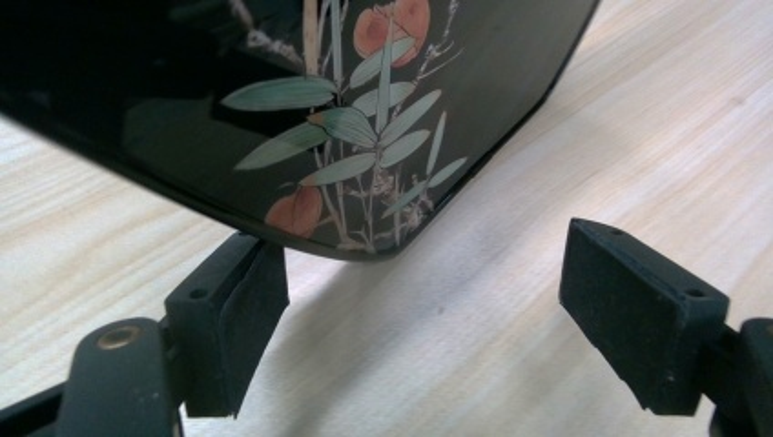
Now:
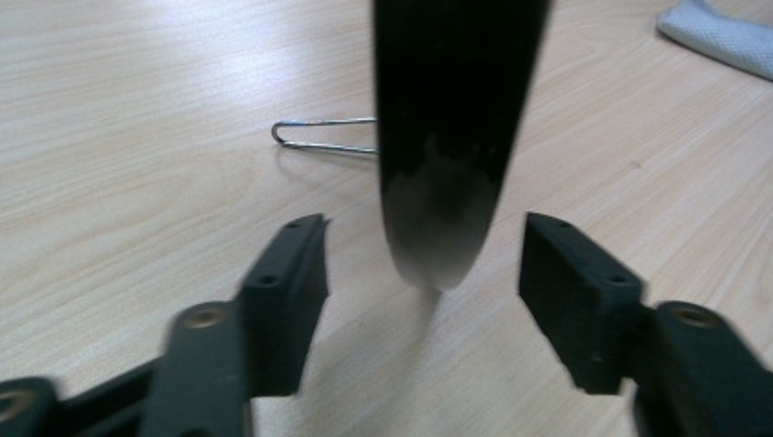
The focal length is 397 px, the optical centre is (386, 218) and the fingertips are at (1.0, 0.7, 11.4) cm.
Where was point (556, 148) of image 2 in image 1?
[638, 90]
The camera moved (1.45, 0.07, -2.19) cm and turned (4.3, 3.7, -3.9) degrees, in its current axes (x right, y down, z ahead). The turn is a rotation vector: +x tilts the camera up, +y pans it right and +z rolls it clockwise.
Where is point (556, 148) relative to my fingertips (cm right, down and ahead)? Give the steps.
In image 1: (638, 90)
Lens distortion: small
Without the rotation = (638, 90) rotated by (-4.3, -3.7, 3.9) degrees = (606, 142)
Shift in x = 606 - 556 = 50 px
Pixels from centre = 606 - 386 = 220 px
Depth = (focal length * move right - pixels from centre * move ahead) / shift = (397 * 1.45 - 220 * (-2.19)) / 50 = (575.65 - (-481.8)) / 50 = 1057.45 / 50 = 21.1 cm
Right of the camera = (x - centre x) * depth / focal length = (556 - 386) * 21.1 / 397 = 9.0 cm
Down from the camera = (y - centre y) * depth / focal length = (148 - 218) * 21.1 / 397 = -3.7 cm
Offset = (right, down, depth) - fingertips = (9.0, -3.7, 21.1) - (1.0, 0.7, 11.4) = (8.0, -4.4, 9.7) cm
Between the fingers? no
